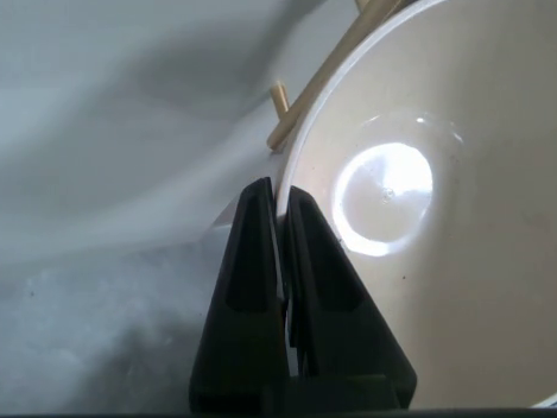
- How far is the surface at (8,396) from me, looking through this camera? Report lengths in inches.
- That's 22.3 inches.
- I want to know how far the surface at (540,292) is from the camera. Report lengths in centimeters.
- Depth: 16.5 centimeters.
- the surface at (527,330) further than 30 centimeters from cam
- no
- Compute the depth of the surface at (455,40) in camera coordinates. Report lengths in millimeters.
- I'd estimate 136 millimeters.
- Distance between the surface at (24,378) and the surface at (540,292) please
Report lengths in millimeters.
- Roughly 698 millimeters.
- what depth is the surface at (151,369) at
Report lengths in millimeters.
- I'd estimate 665 millimeters.
